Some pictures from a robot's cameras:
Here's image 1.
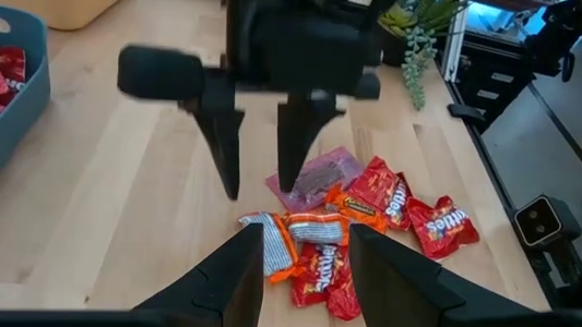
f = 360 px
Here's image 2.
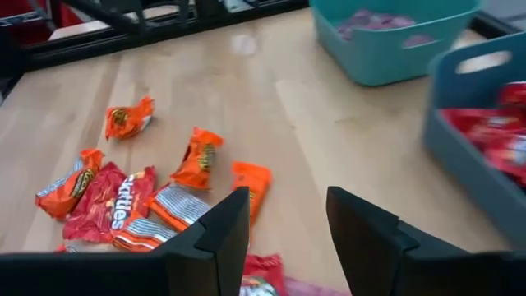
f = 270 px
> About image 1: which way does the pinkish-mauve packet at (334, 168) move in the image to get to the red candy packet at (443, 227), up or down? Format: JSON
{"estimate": "down"}
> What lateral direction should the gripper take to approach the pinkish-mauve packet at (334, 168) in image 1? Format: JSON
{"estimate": "right"}
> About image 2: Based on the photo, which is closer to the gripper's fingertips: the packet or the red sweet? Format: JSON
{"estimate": "red sweet"}
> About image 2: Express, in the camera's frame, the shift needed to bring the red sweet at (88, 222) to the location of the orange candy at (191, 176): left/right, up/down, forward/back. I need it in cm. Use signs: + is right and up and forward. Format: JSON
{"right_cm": 9.3, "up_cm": 4.2, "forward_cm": 0.5}
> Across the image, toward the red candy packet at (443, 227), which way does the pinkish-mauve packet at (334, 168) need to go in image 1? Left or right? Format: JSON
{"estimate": "right"}
